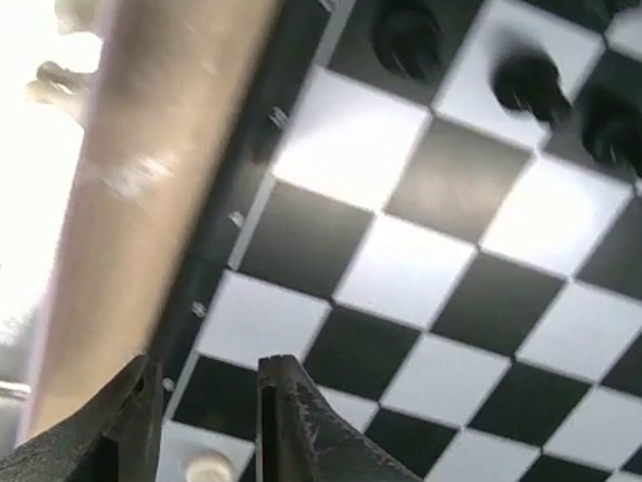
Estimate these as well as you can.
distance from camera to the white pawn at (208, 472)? Approximately 23.8 cm.
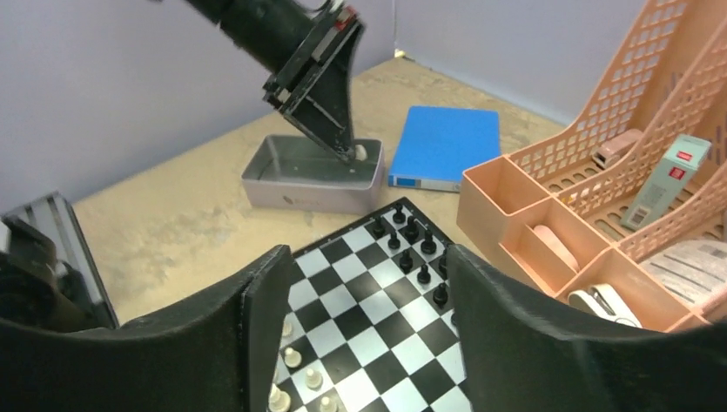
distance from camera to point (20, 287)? Approximately 33.1 cm.
